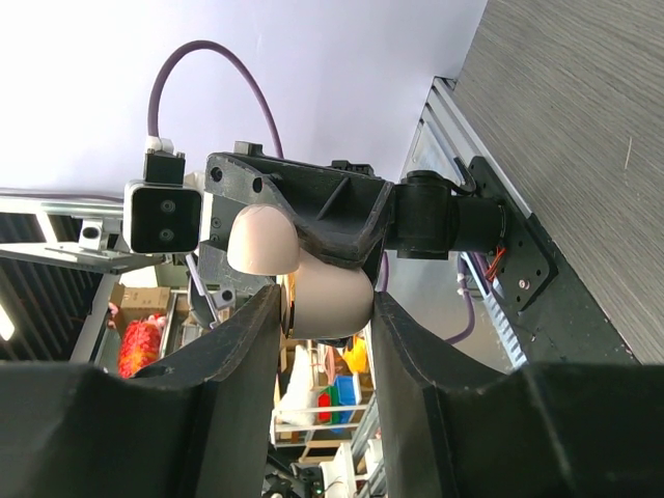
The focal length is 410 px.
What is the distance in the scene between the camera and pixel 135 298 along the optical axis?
4.055 metres

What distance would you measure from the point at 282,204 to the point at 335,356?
2.962m

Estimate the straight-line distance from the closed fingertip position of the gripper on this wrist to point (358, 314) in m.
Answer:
0.025

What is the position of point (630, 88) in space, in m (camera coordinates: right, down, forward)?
(0.225, -0.121, 0.305)

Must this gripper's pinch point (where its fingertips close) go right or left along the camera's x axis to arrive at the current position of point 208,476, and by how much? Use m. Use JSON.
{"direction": "left", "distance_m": 0.018}

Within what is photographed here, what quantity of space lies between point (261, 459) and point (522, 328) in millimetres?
374

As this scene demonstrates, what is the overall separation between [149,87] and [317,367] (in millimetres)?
2907

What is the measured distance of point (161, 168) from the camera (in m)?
0.243

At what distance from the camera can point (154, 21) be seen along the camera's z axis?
1.799 feet

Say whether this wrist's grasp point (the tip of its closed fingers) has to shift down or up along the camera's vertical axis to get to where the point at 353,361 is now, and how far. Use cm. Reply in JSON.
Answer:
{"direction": "down", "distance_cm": 77.2}

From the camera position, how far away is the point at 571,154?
360mm

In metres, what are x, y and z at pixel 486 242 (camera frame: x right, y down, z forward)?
(0.163, -0.007, 0.433)

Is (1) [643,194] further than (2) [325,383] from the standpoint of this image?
No

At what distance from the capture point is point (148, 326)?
3.736m

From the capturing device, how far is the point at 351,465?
0.915 metres

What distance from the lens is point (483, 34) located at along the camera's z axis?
1.678ft

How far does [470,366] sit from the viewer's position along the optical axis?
75 mm

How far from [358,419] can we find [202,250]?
2914 mm

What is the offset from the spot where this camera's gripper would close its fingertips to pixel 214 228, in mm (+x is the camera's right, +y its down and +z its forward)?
(-67, -29, 87)

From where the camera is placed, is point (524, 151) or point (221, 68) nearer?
point (524, 151)

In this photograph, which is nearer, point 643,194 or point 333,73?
point 643,194

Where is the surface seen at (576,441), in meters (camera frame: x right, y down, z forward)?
(0.018, 0.015, 0.030)

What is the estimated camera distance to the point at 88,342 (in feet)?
12.909

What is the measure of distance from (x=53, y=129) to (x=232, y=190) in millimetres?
603

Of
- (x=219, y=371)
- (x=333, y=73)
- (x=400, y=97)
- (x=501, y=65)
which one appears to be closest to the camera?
(x=219, y=371)

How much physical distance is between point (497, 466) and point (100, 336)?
4682 mm

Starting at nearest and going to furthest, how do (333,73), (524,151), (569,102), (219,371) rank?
(219,371) < (569,102) < (524,151) < (333,73)
